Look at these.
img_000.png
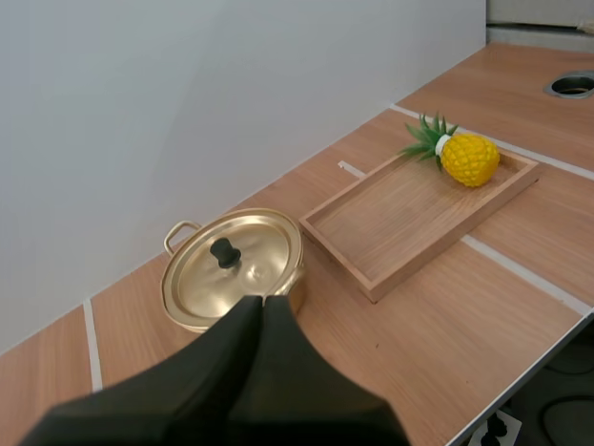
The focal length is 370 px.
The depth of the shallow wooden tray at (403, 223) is 46.0 cm.
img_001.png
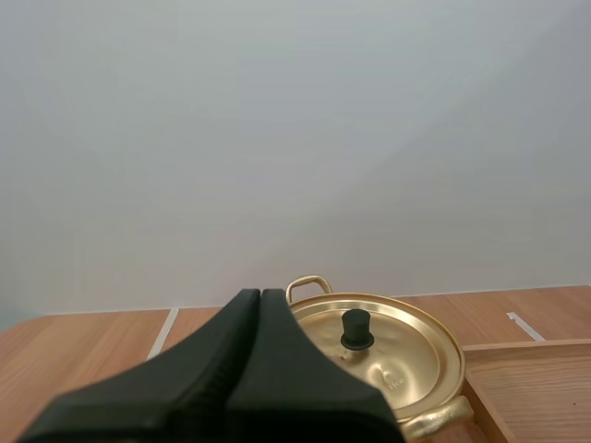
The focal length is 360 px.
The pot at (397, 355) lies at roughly 28.4 cm from the camera.
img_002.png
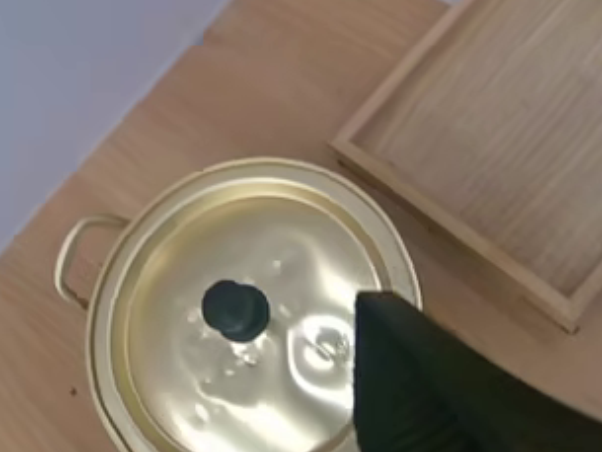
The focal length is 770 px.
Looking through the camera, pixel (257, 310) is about 39.5 cm away.
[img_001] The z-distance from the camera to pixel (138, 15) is 38.1 cm.
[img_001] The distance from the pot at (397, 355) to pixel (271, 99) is 30.5 cm.
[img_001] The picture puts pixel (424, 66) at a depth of 41.7 cm.
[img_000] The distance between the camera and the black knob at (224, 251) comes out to 39.6 cm.
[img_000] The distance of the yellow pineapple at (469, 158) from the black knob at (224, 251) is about 30.1 cm.
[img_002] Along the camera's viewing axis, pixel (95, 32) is 51.4 cm out.
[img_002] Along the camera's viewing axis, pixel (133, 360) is 42.8 cm out.
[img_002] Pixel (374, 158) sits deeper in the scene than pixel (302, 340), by 10.8 cm.
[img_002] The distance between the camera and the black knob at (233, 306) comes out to 39.9 cm.
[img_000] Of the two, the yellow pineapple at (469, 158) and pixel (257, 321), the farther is the yellow pineapple at (469, 158).
